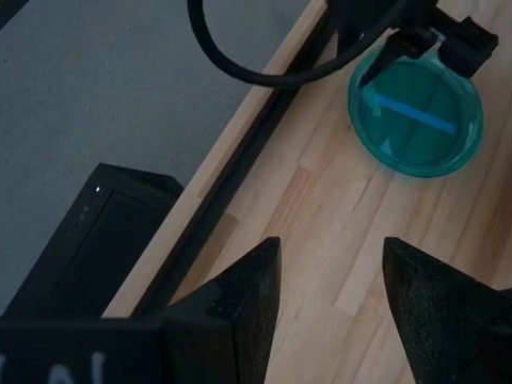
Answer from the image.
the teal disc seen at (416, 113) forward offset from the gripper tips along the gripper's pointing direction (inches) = 11.6
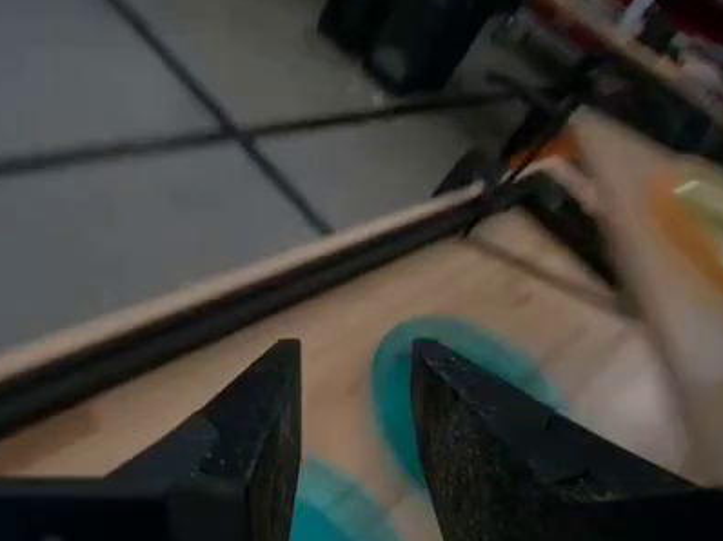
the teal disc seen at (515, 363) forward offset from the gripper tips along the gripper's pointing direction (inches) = 10.9
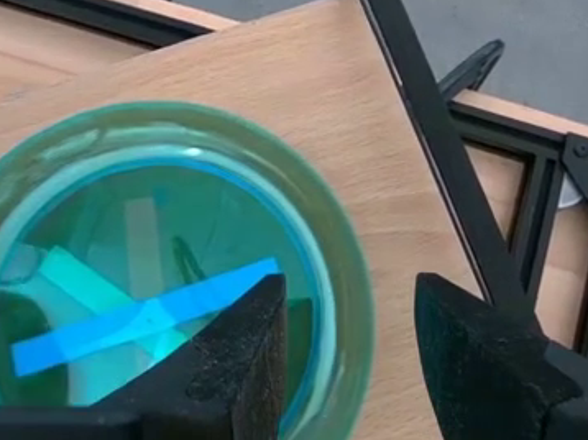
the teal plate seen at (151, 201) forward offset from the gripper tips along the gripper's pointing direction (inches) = 3.8
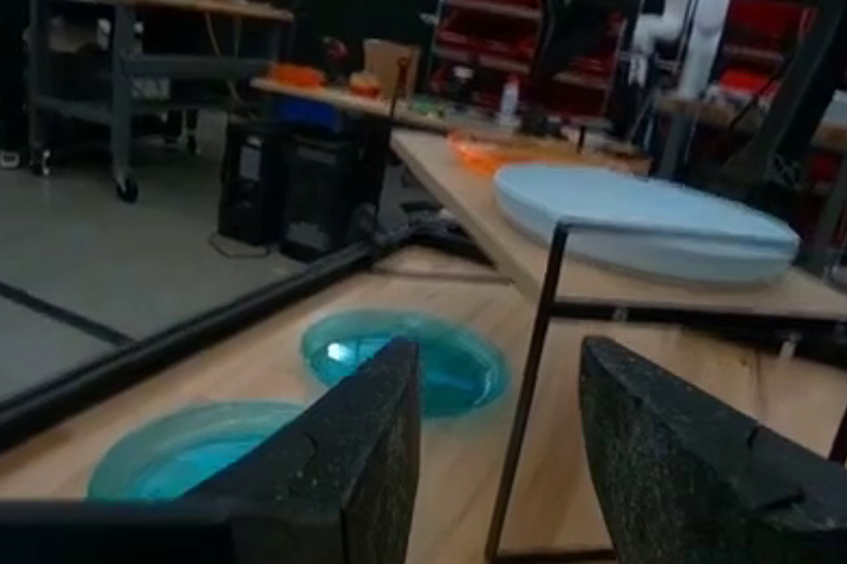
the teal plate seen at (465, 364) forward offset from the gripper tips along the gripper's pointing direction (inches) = 15.3
